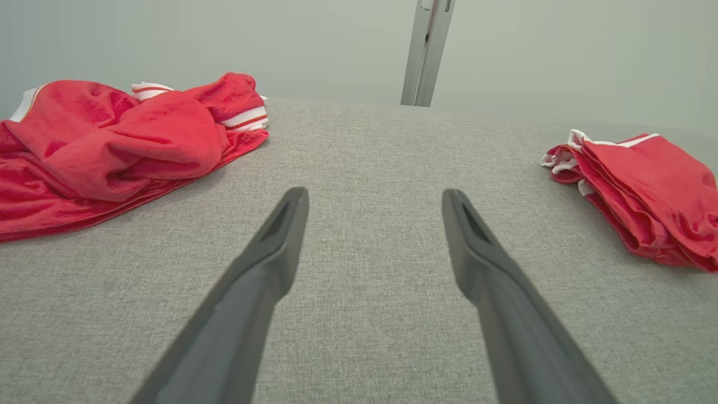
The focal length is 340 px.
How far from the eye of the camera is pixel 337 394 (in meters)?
0.17

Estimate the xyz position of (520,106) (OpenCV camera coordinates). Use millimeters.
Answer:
(406, -239, 814)

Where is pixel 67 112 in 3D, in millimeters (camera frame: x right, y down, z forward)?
(-268, -82, 298)

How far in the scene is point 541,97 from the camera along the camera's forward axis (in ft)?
2.64

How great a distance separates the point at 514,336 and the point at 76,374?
0.21 m

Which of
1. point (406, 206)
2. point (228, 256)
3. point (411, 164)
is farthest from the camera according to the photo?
point (411, 164)

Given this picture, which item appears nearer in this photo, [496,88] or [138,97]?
[138,97]

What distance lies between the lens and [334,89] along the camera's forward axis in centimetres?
75.8

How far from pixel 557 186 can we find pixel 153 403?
14.05 inches

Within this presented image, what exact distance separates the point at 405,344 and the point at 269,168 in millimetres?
190

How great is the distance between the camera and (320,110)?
0.43 meters

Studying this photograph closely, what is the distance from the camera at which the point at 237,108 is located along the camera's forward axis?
1.070 ft

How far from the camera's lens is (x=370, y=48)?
0.71m

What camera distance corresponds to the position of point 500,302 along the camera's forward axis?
70 mm

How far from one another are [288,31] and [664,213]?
681 mm

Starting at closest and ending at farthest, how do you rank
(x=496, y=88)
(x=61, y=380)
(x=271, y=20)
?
(x=61, y=380) → (x=271, y=20) → (x=496, y=88)

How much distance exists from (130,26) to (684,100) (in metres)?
1.35

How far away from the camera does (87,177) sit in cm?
21.3

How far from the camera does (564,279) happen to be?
237 millimetres

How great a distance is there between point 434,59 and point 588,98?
426 millimetres

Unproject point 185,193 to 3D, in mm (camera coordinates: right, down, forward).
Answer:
(-139, -7, 268)

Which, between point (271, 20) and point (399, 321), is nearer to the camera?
point (399, 321)

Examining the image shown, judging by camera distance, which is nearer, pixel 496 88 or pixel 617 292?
pixel 617 292
